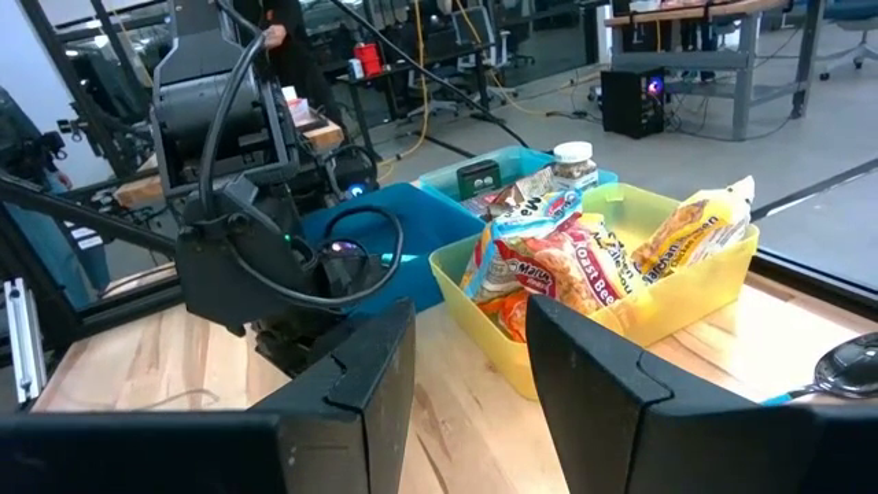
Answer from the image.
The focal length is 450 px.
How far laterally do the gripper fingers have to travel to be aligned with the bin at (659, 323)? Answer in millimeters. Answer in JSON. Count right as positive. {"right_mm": 173}
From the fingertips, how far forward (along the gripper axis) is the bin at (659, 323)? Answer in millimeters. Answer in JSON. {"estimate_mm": 225}
